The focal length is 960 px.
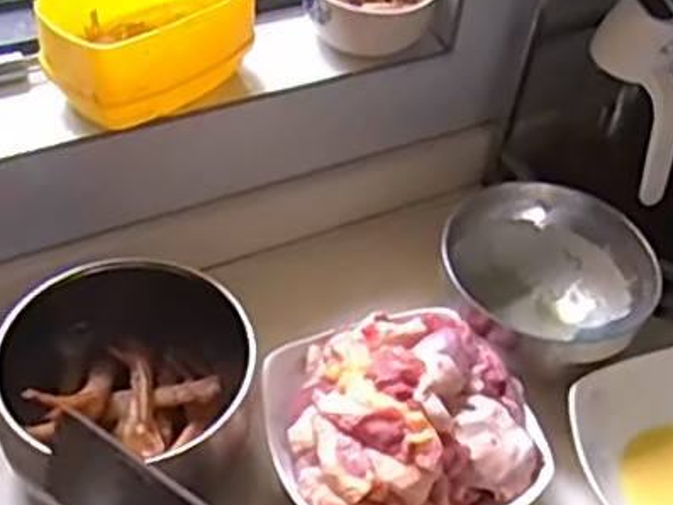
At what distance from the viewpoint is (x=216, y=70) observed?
67.1 centimetres

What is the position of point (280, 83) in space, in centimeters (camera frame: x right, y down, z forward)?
(-4.1, -12.4, 70.5)

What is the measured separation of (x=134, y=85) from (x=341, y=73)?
0.177 m

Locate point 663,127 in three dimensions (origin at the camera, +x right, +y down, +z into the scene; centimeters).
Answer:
(24.4, -9.3, 71.2)

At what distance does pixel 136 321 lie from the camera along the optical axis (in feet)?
2.209

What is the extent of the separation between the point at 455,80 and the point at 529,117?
81 millimetres

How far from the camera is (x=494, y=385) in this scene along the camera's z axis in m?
0.632

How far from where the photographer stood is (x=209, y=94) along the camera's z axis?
0.685 metres

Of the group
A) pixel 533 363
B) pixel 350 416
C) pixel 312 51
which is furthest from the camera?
pixel 312 51

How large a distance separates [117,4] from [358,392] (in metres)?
0.310

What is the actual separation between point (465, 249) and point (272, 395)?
0.709 feet

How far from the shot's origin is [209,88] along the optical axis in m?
0.673

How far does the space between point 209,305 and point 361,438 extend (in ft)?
0.543

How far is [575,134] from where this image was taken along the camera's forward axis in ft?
2.580

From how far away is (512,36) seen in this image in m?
0.746

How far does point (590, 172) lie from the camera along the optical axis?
786 mm

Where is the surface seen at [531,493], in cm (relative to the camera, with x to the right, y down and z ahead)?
(12.2, 15.1, 60.3)

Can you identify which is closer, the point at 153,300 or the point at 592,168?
the point at 153,300

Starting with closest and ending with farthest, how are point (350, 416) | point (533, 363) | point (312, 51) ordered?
point (350, 416), point (533, 363), point (312, 51)

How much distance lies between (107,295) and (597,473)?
351 millimetres

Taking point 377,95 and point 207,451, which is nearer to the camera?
point 207,451

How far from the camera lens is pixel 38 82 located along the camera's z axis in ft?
2.217
